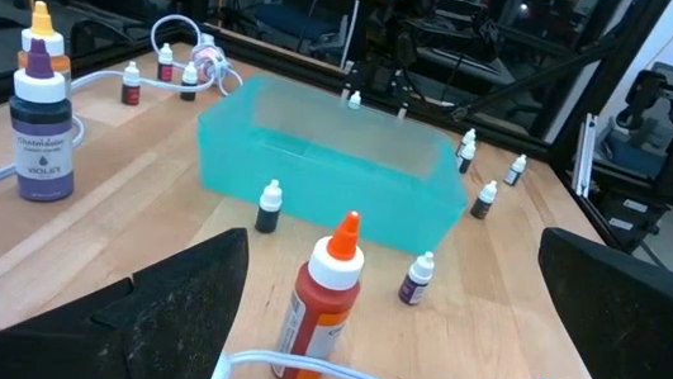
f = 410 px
Prompt: How far from the camera would you say the surface at (x=349, y=284) is (mm)? Answer in JSON.
Response: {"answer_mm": 214}

Prompt: The surface at (x=453, y=336) and the surface at (x=150, y=61): which is further from the camera? Answer in JSON.
Response: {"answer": "surface at (x=150, y=61)"}

Prompt: Is the surface at (x=298, y=164) nearer than 600 millimeters to the camera or not? Answer in JSON.
Response: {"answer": true}

Prompt: Straight-line distance, the surface at (x=150, y=61) to the surface at (x=298, y=164) (mm)? Answer in JSON.
Response: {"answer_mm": 390}

Prompt: Compared with the surface at (x=173, y=25), is the surface at (x=360, y=202) farther from the camera? Answer in JSON.
Response: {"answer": false}

Prompt: Where along the depth axis is the surface at (x=483, y=138), counting from the camera (mm)? Answer in JSON.
Response: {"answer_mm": 761}

Prompt: What's the 3D distance the surface at (x=173, y=25) to the surface at (x=360, y=202) (mm)? Answer in JSON.
Response: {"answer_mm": 532}

